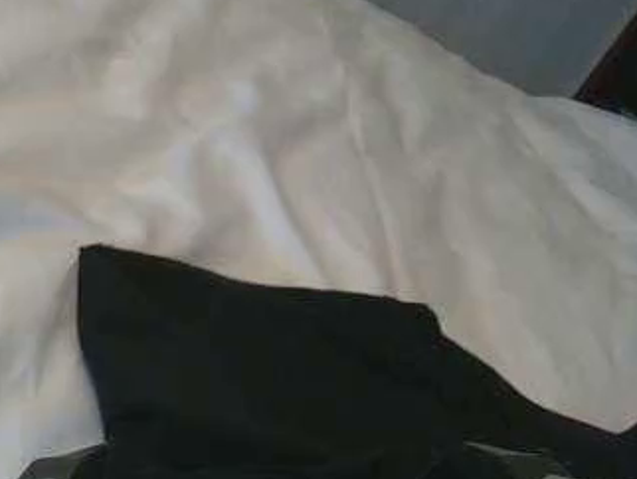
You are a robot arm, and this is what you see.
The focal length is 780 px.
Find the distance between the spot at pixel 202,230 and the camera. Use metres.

0.410 metres.

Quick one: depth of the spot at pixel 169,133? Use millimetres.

490 millimetres.

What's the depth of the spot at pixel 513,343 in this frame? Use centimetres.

51.4 centimetres.

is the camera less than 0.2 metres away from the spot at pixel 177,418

No.

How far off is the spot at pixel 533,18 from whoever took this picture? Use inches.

141.1 inches.

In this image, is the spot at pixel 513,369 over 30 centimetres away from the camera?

Yes.

